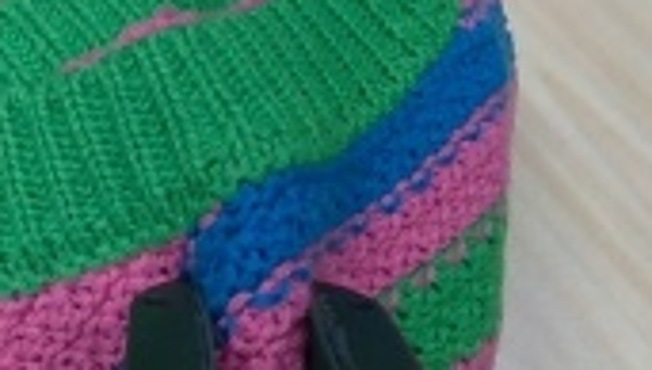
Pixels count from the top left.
more distant of the knitted cloth at [257, 211] / the surface at [623, 265] ... surface at [623, 265]
deeper of the surface at [482, 333] and the surface at [356, 352] ... surface at [482, 333]
distance from camera to the surface at [17, 303] (m) ... 0.092
